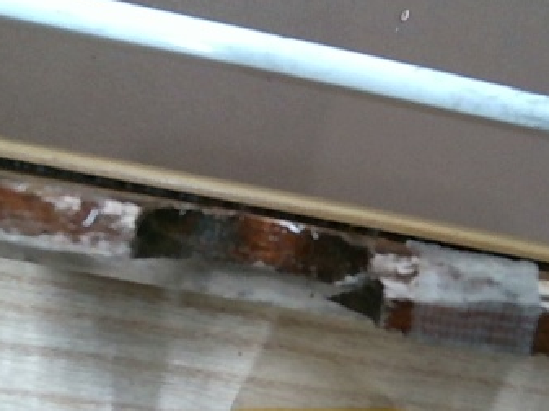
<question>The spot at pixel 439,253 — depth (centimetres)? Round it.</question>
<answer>10 centimetres</answer>
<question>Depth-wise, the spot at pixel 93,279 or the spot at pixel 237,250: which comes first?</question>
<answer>the spot at pixel 237,250</answer>
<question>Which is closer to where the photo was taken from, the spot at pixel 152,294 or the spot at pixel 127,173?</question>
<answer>the spot at pixel 127,173</answer>
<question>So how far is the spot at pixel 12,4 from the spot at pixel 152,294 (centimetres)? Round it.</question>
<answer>7 centimetres</answer>
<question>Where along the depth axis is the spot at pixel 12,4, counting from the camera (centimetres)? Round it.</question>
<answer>13 centimetres</answer>
